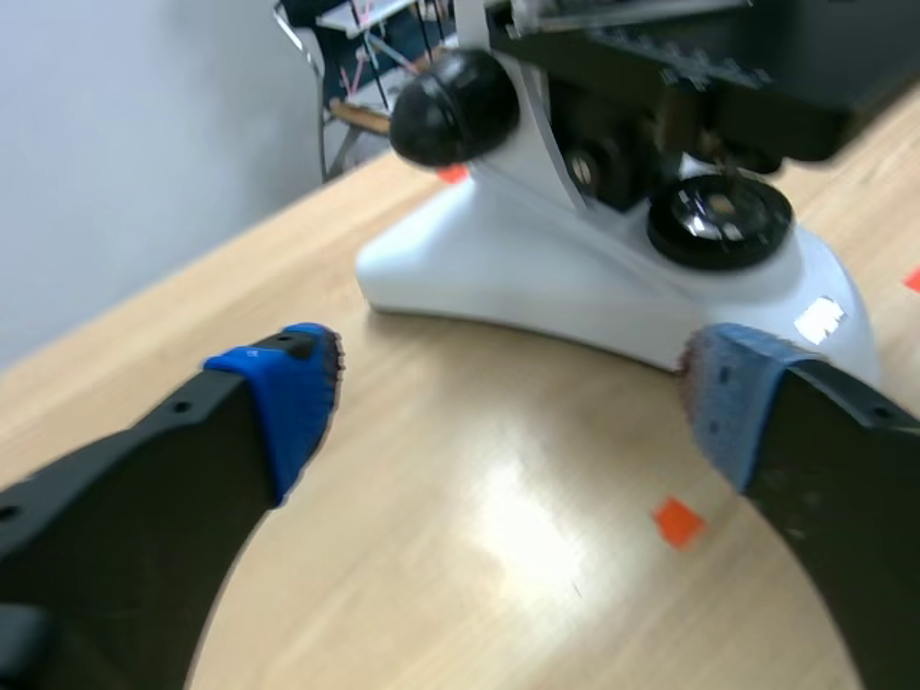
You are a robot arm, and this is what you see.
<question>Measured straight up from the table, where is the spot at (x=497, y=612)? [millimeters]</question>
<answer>About 0 millimetres</answer>
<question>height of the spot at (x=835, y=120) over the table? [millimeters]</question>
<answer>About 181 millimetres</answer>
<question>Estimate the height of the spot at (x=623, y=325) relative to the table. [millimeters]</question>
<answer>About 38 millimetres</answer>
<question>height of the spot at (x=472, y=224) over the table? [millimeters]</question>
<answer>About 60 millimetres</answer>
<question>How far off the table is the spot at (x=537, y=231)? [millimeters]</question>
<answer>About 62 millimetres</answer>
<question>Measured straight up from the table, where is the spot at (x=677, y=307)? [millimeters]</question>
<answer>About 60 millimetres</answer>
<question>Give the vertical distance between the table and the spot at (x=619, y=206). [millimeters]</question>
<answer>About 82 millimetres</answer>
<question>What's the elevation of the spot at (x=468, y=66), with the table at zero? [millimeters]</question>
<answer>About 148 millimetres</answer>
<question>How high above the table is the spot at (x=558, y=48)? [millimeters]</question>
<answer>About 179 millimetres</answer>
